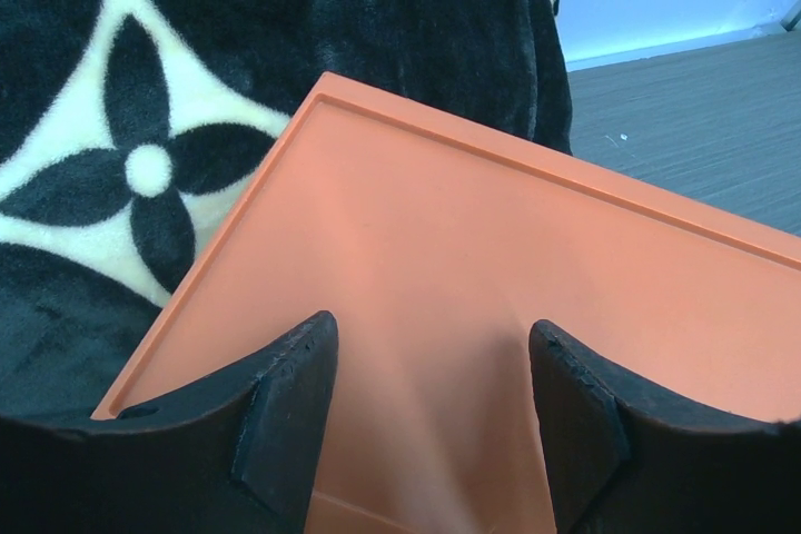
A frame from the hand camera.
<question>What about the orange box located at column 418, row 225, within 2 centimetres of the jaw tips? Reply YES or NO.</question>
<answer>NO</answer>
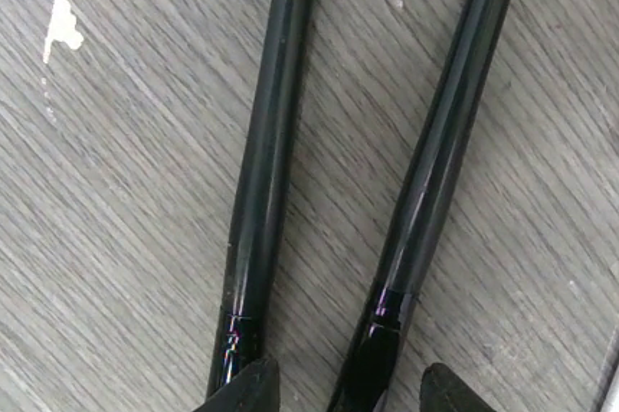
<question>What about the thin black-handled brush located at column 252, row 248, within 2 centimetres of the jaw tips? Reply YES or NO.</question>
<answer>NO</answer>
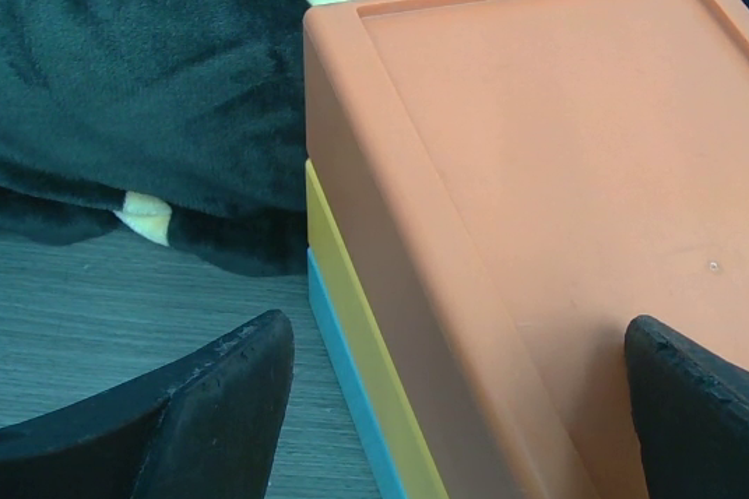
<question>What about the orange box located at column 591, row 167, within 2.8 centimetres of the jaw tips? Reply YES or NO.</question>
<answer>NO</answer>
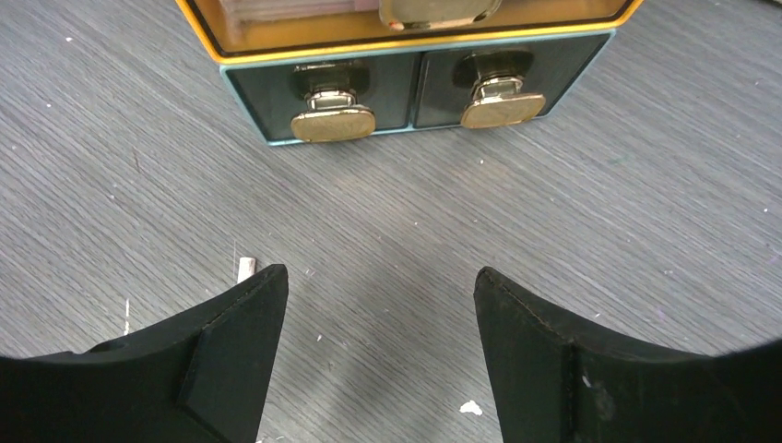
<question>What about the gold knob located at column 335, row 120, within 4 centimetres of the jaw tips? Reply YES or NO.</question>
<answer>NO</answer>
